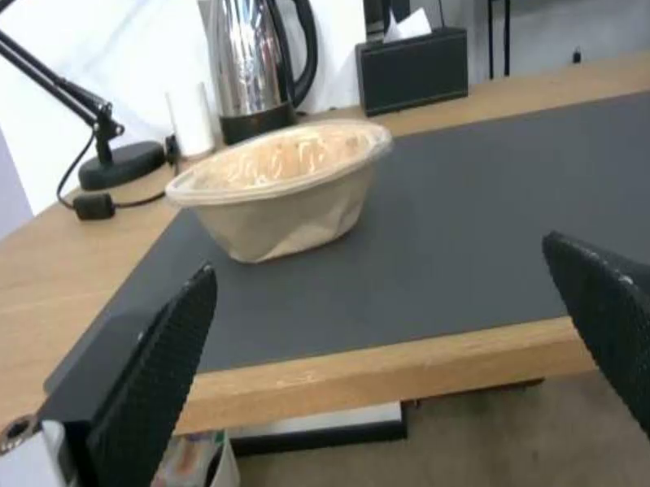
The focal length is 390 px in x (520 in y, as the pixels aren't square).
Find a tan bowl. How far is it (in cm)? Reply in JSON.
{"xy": [284, 193], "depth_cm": 30.1}
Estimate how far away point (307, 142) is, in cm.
42.0
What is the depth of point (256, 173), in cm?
41.9
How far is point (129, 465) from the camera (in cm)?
7.8
